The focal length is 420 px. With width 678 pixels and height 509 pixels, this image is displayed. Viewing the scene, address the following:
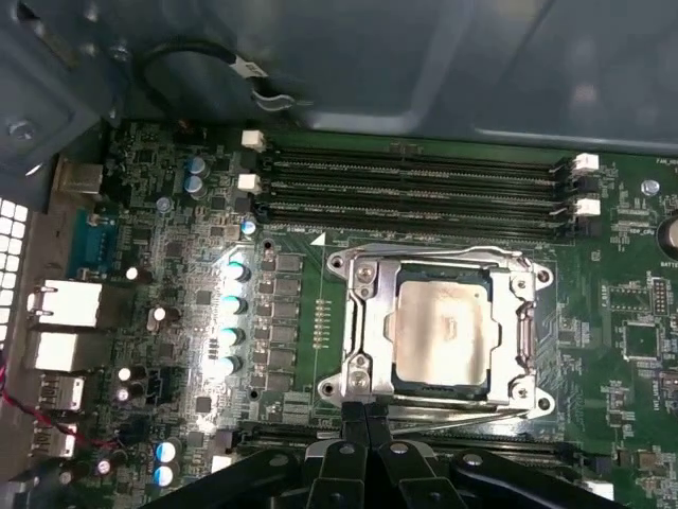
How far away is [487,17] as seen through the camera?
125 mm

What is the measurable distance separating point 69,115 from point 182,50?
4.4 cm

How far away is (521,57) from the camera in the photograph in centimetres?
14.2

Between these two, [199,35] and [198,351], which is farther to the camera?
[198,351]

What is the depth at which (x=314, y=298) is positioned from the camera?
18.8 centimetres

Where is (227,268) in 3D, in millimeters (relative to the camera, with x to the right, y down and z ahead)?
(-47, 4, 182)

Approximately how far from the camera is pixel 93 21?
13.4 cm

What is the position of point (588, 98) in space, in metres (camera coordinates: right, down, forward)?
(0.099, -0.063, 0.163)

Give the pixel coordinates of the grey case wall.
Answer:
(424,64)

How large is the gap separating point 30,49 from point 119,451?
5.97 inches

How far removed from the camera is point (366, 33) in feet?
0.46

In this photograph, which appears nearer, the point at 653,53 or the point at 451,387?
the point at 653,53

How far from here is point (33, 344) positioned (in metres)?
0.16

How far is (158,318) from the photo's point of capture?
0.17 meters

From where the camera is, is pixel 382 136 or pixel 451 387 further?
pixel 382 136

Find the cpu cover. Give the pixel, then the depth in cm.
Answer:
(360, 319), 18.2 cm

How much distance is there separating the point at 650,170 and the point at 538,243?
68 millimetres

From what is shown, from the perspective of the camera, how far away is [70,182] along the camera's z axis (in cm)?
16.9

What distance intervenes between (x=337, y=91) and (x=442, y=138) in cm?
5.7
